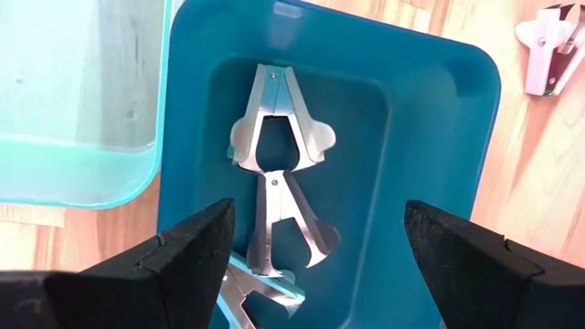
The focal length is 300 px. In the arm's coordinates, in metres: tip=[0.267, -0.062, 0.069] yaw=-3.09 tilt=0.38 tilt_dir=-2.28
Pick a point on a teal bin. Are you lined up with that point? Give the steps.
Teal bin: at (457, 109)
Going straight down, the gripper lands at: (289, 196)
Gap right in the picture ≈ 0.072 m
Gap up in the picture ≈ 0.043 m
Picture right, in the arm's axes = (cos(yaw), sin(yaw)) = (cos(-3.09), sin(-3.09)) = (-0.999, -0.052)
Picture up, in the arm's axes = (-sin(yaw), cos(yaw)) = (0.052, -0.999)
Move = gap right × picture right + gap up × picture up = 0.072 × (-0.999, -0.052) + 0.043 × (0.052, -0.999) = (-0.070, -0.047) m
Target = tip + move = (0.267, -0.062) + (-0.070, -0.047) = (0.197, -0.109) m
Length of the move = √((-0.070)² + (-0.047)²) = 0.084 m
Lined up (within 0.02 m)? 0.084 ≥ 0.02, so no
